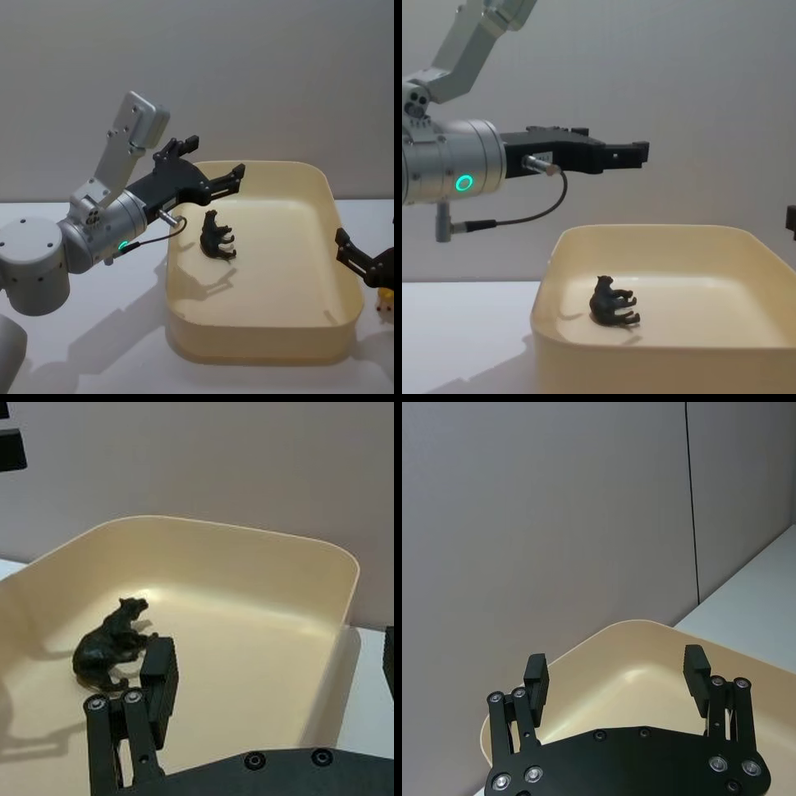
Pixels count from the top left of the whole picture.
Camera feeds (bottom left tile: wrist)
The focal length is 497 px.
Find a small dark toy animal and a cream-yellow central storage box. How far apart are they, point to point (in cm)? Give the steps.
Small dark toy animal: at (113, 646), depth ≈ 38.6 cm
Cream-yellow central storage box: at (245, 531), depth ≈ 44.6 cm
Difference across the image ≈ 13.6 cm
Depth difference = 44.6 - 38.6 = 6.0 cm
Distance = √(difference across the image² + depth difference²) = √(13.6² + 6.0²) = 14.9 cm
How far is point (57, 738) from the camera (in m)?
0.332
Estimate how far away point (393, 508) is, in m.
0.413
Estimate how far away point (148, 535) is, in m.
0.475
